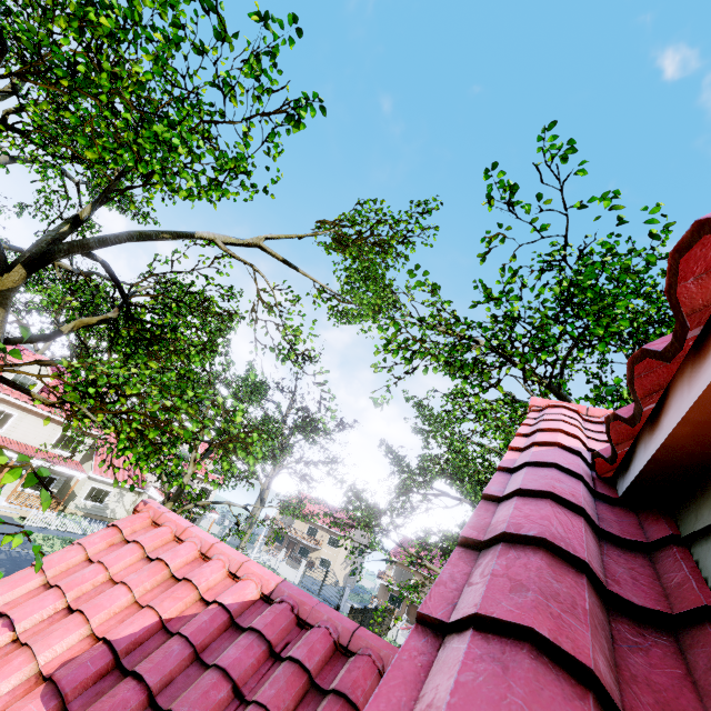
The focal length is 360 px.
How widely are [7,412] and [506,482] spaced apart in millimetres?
32862

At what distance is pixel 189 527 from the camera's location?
4973 millimetres

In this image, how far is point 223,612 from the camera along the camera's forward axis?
3.73 meters

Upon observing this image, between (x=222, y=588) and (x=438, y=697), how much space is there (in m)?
4.25

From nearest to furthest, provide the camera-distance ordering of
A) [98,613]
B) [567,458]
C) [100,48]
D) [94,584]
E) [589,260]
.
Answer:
[567,458], [98,613], [94,584], [100,48], [589,260]

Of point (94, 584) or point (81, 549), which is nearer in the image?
point (94, 584)

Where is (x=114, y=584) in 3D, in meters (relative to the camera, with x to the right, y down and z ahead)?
(-2.78, 2.65, 4.11)

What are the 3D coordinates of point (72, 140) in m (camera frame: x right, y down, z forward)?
(-16.04, -12.20, 20.17)

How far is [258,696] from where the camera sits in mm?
2990

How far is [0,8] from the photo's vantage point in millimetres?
19078

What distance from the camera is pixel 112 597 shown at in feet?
12.6

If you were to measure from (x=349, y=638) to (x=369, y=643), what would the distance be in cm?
21

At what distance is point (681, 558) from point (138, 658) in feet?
14.3

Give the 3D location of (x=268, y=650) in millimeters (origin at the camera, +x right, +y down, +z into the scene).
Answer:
(-836, 2828, 3408)

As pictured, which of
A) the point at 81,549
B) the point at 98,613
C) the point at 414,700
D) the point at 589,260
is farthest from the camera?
the point at 589,260

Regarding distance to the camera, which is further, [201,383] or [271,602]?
[201,383]

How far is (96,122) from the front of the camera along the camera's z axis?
4258mm

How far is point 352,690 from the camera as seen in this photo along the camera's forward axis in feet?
9.95

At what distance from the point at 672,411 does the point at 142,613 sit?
15.8 feet

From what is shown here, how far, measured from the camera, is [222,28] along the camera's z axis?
378 centimetres

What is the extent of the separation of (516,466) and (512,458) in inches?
8.7

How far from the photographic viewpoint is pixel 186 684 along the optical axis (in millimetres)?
3123

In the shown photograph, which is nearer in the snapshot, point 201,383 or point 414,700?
point 414,700
